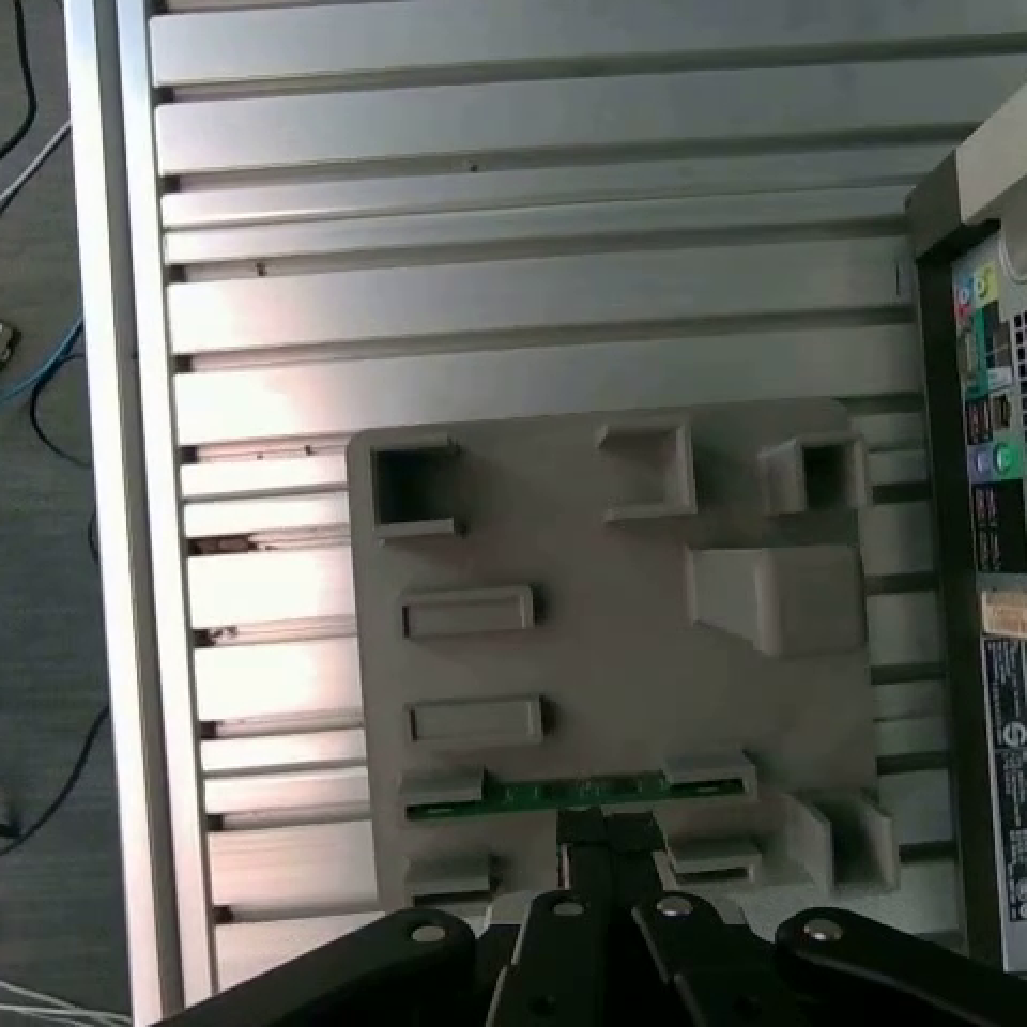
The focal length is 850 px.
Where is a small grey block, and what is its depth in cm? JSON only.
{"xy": [454, 722], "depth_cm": 35.0}
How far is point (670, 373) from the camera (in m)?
0.371
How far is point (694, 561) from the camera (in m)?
0.359
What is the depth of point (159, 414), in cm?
36.4
